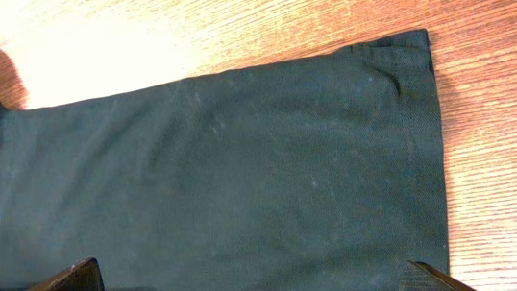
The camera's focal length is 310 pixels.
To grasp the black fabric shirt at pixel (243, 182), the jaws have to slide left.
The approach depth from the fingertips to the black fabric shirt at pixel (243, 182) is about 12 centimetres.
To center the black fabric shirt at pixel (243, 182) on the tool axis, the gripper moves 1 centimetre left and 3 centimetres down.
